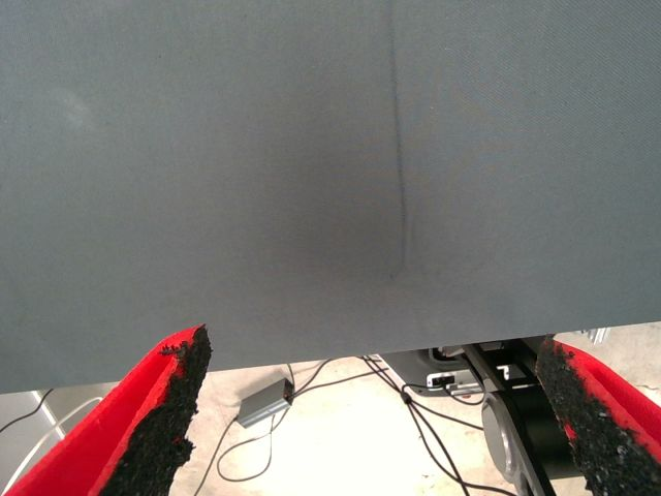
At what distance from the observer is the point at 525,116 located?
9.15 inches

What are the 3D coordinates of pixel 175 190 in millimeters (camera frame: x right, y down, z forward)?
(-99, -39, 247)

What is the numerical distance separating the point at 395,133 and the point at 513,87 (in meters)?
0.071

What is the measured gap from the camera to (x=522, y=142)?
0.239 meters

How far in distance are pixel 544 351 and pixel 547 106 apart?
188 mm

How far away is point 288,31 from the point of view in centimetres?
21.0

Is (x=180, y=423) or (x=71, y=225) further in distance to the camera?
(x=71, y=225)

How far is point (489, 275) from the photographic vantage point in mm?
281

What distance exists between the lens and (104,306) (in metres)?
0.283

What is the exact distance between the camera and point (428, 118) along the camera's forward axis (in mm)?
231

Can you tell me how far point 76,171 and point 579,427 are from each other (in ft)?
0.897

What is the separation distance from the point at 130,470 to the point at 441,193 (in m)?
0.225

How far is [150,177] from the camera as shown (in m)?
0.242

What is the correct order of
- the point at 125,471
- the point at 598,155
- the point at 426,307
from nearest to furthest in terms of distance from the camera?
the point at 125,471, the point at 598,155, the point at 426,307

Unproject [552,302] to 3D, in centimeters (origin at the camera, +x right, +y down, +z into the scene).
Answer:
(15.6, 3.6, 29.2)

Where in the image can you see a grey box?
[263, 402]

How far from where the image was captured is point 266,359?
1.013ft

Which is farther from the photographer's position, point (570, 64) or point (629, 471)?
point (570, 64)
